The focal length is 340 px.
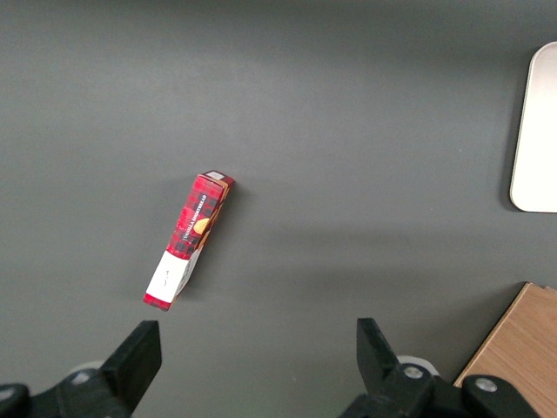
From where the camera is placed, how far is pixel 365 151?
545mm

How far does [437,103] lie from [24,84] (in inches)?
25.39

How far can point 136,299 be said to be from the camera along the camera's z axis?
599 mm

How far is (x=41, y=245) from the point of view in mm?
566

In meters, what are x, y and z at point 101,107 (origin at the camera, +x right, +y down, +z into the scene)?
(-0.282, -0.166, 0.527)

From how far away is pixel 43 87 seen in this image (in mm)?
521

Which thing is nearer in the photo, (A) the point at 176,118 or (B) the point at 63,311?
(A) the point at 176,118

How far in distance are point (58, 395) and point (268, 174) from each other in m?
0.474

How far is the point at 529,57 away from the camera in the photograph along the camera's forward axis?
20.66 inches

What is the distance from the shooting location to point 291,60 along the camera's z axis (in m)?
0.518

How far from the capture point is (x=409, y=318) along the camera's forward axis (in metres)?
0.605

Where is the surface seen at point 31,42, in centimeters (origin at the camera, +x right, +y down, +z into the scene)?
(-37.6, -25.9, 50.9)

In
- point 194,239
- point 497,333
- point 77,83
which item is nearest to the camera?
point 194,239

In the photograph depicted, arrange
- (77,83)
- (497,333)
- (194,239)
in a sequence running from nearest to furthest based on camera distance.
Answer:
(194,239), (77,83), (497,333)

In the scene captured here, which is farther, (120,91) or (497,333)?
(497,333)

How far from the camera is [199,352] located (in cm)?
61.0

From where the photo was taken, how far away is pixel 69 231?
0.562 m

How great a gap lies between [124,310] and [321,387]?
386 mm

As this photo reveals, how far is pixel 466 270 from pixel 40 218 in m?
0.730

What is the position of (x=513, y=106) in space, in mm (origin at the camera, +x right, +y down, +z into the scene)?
(372, -171, 537)

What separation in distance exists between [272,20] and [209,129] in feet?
0.623

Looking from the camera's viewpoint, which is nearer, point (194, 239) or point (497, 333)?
point (194, 239)

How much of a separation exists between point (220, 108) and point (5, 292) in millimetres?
462
